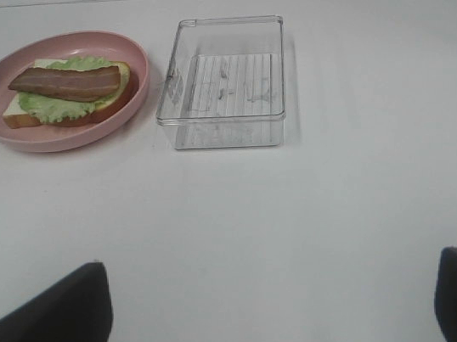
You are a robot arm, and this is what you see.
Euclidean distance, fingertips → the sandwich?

Approximately 42.5 cm.

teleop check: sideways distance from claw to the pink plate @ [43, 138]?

About 23.8 cm to the left, I think.

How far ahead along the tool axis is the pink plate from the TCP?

36.0 cm along the approach axis.

